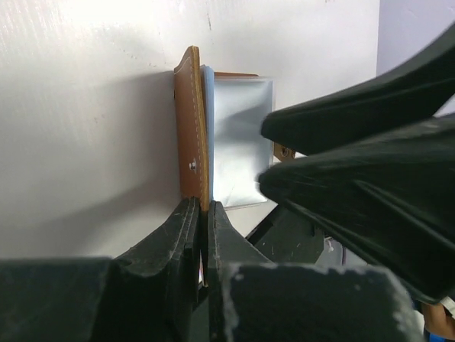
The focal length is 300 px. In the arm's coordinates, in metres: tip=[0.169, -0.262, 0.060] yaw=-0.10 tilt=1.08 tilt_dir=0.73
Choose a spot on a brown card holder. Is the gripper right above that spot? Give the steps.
Brown card holder: at (198, 143)
Going straight down, the gripper lands at: (139, 187)
Gap right in the image ≈ -0.008 m (measured parallel to the ground, though from here the point appears right of the landing spot)
Gap up in the image ≈ 0.030 m
Image right, in the arm's axes = (cos(yaw), sin(yaw)) = (cos(-0.10), sin(-0.10)) = (0.995, -0.100)
Image up, in the arm's axes = (-sin(yaw), cos(yaw)) = (0.100, 0.995)
Move = gap right × image right + gap up × image up = -0.008 × (0.995, -0.100) + 0.030 × (0.100, 0.995) = (-0.005, 0.031) m
Target = tip + move = (0.169, -0.262) + (-0.005, 0.031) = (0.164, -0.231) m
Length of the move = √((-0.005)² + 0.031²) = 0.031 m
Lined up (within 0.02 m)? 0.031 ≥ 0.02, so no
